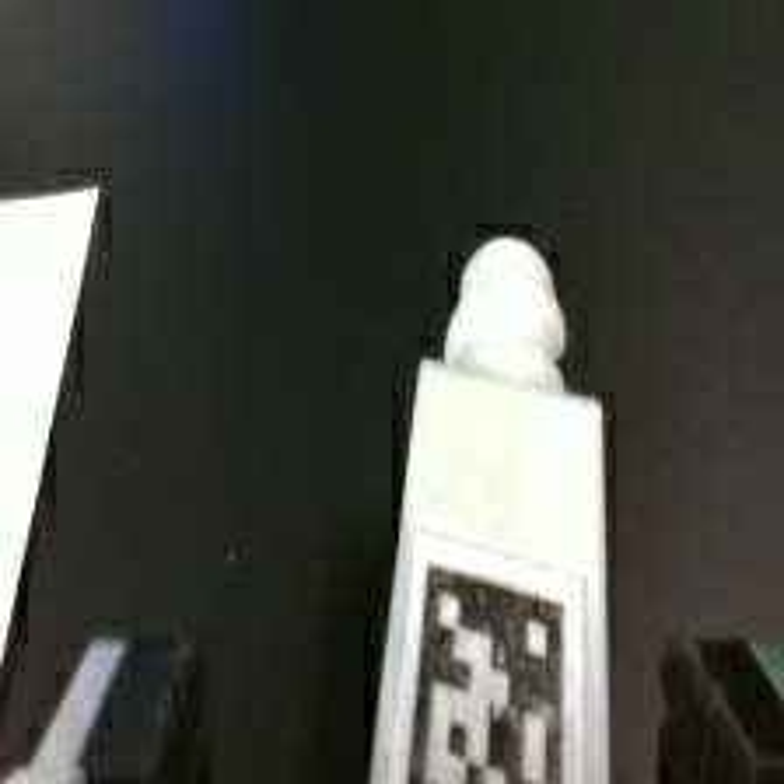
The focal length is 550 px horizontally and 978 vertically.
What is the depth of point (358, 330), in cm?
14.1
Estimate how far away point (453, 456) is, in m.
0.09
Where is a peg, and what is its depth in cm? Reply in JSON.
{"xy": [512, 309], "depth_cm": 10.6}
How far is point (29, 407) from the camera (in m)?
0.13
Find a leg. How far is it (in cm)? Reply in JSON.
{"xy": [502, 526], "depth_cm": 8.5}
